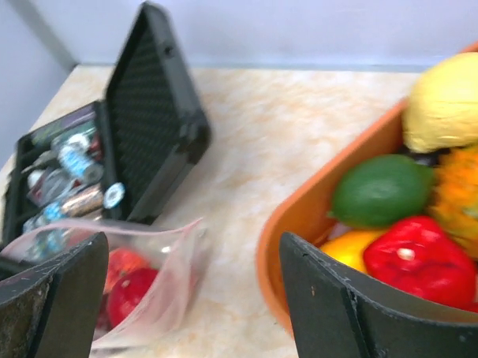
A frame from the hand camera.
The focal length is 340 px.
Prompt: What's the red apple at column 129, row 291's width? Answer in millimeters.
Response: 30 millimeters

Prompt: Tell me how long the red apple at column 129, row 291 is, end to end. Answer in millimeters.
Response: 62 millimeters

Prompt: Who's closer to the camera, the red pepper at column 415, row 259 or the orange tray?
Response: the red pepper

